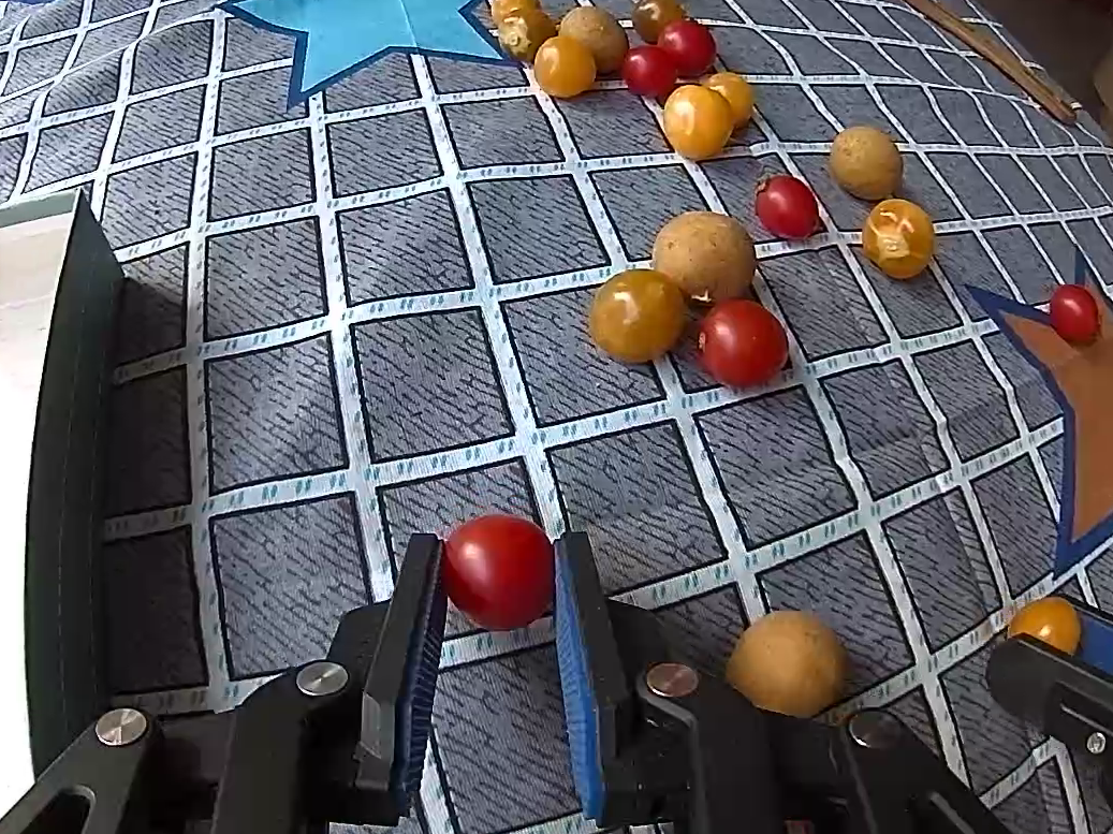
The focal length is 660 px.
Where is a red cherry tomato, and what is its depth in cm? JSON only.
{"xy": [499, 570], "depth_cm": 11.4}
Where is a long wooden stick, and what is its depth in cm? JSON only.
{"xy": [923, 4], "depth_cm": 30.3}
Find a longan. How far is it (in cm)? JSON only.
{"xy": [705, 257], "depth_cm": 15.8}
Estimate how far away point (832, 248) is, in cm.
19.1
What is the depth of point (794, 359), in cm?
17.0
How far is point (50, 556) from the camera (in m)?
0.109
